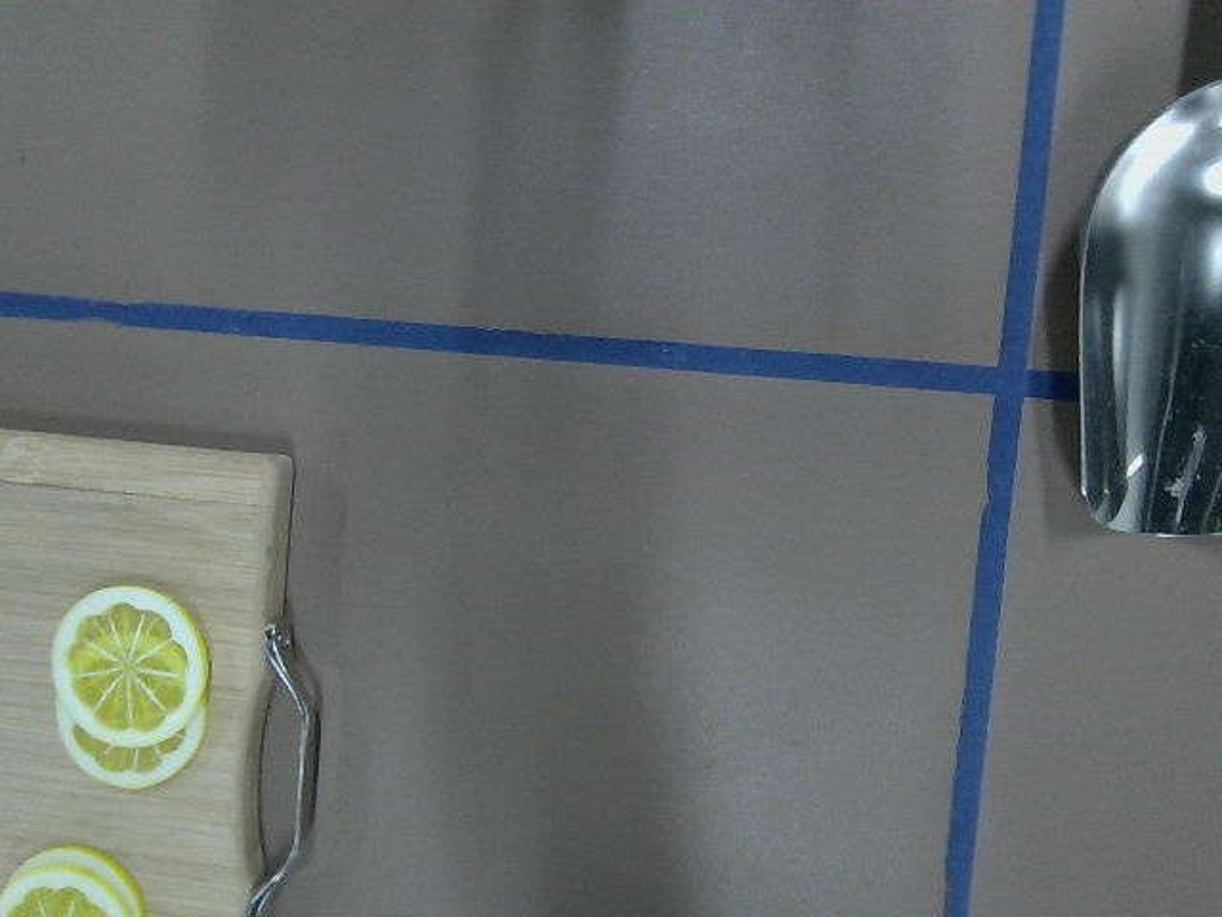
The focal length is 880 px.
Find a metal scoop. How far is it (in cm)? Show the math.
Pixel: (1152, 256)
Edges: (1150, 125), (1150, 532)
Apparent size = 532 - 125 = 407 px
Actual size ≈ 13.5 cm
Depth = focal length * actual size / apparent size = 880 * 13.5 / 407 = 29.2 cm
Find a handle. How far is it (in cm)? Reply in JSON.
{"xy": [277, 639], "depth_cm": 33.2}
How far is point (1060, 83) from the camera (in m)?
0.311
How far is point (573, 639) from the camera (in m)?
0.333
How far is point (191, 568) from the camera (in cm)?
32.5
